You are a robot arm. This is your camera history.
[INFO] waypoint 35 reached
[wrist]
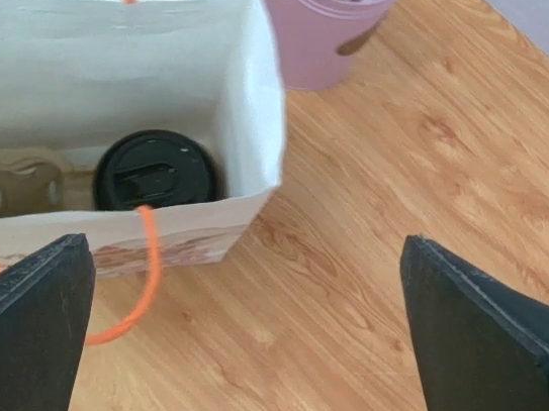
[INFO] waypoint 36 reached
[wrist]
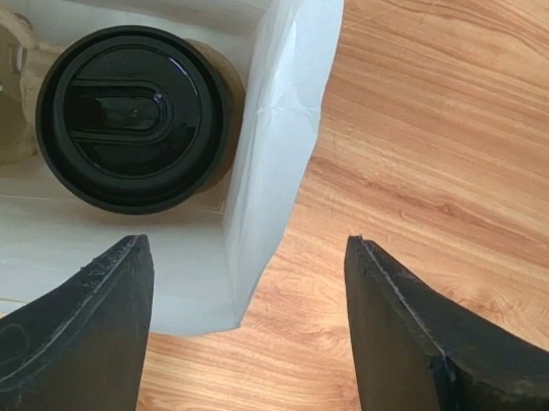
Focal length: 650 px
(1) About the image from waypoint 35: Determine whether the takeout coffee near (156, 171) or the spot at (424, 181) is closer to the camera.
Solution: Going with the takeout coffee near (156, 171).
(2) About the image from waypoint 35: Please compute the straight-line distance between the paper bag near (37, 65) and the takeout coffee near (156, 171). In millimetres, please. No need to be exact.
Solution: Roughly 99 mm.
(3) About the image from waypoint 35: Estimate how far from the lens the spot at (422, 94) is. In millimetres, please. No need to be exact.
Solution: Close to 636 mm.
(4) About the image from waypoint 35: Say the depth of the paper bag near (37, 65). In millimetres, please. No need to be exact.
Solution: Estimated at 384 mm.
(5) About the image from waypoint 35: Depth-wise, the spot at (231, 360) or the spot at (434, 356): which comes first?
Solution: Should be the spot at (434, 356).
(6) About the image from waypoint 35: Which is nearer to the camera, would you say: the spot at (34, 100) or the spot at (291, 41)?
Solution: The spot at (34, 100) is nearer the lens.
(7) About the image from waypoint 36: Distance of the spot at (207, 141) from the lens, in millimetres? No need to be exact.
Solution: Around 296 mm.
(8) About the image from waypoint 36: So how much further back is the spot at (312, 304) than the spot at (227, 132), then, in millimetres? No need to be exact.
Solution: Approximately 129 mm.
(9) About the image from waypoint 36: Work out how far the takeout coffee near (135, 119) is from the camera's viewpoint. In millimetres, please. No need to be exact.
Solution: About 290 mm from the camera.
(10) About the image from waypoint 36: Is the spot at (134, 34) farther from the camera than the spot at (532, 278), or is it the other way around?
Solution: Probably the spot at (532, 278).
